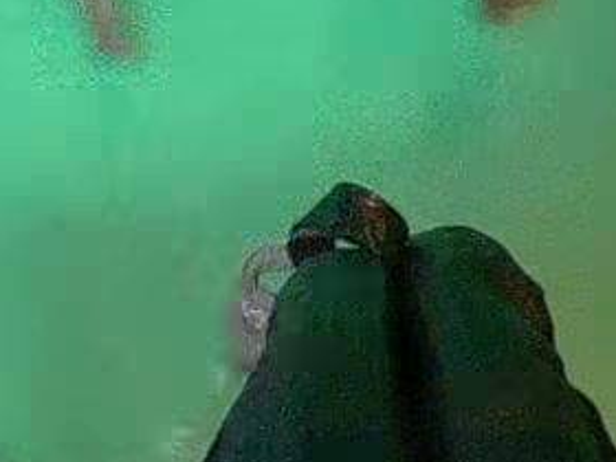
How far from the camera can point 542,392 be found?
0.225ft

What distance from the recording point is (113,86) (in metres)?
0.16

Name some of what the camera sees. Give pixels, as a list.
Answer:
- thin silver key ring [260, 287]

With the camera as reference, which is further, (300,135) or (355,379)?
(300,135)

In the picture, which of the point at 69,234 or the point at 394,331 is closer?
the point at 394,331

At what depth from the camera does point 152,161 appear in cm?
17.0

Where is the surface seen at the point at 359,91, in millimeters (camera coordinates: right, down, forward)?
(8, -22, 138)

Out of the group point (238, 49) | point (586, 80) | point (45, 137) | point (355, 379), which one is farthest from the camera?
point (45, 137)

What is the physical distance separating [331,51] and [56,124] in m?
0.07

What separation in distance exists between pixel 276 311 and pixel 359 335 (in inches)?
0.55

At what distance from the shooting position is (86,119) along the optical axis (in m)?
0.17

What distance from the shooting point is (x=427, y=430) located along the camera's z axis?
69 mm

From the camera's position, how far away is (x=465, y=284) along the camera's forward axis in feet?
0.27

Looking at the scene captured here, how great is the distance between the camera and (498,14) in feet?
0.39

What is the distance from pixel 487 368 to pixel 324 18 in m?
0.08

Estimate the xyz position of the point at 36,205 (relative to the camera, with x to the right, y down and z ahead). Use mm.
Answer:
(-61, -6, 197)

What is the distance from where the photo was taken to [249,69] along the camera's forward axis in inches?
5.75
